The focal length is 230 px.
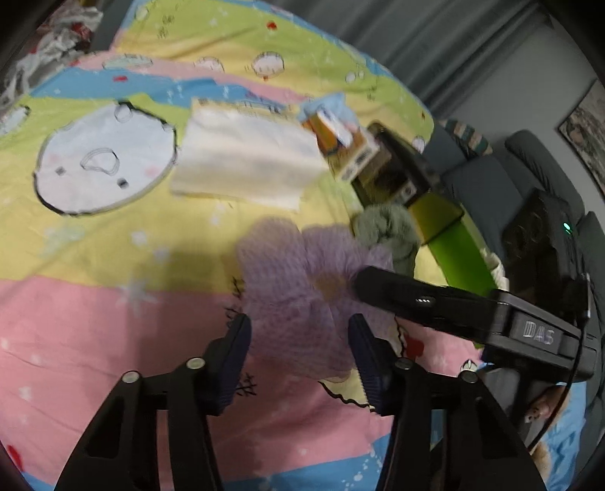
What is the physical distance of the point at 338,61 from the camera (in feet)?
1.416

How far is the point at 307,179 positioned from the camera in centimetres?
19.5

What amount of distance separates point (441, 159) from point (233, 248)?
0.989 metres

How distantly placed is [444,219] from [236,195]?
0.263 metres

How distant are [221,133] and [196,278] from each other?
102 mm

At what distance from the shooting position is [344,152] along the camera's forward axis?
278 millimetres

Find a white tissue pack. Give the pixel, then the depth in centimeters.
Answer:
(246, 159), 15.4 centimeters

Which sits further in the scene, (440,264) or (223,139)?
(440,264)

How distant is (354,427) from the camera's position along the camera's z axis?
0.115 m

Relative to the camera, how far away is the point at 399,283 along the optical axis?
3.82 inches

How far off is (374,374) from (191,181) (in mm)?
163

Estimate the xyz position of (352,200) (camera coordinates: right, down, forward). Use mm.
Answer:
(66, -74, 284)

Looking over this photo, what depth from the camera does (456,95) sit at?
0.939 m

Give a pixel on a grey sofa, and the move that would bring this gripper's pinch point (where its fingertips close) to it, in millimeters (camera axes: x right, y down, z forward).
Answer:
(491, 181), offset (802, -357, 557)

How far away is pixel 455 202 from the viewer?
0.254 meters

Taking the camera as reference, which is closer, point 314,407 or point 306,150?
point 314,407

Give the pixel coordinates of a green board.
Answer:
(458, 249)

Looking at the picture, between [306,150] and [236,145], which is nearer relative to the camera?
[236,145]

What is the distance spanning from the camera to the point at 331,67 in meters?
0.437

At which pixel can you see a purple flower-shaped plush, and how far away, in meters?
(298, 286), 0.137 meters

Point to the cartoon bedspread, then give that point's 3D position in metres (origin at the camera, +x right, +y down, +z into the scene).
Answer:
(113, 309), at (-0.104, 0.028, 0.097)

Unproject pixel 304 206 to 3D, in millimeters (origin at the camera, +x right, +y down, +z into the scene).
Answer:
(5, -51, 224)
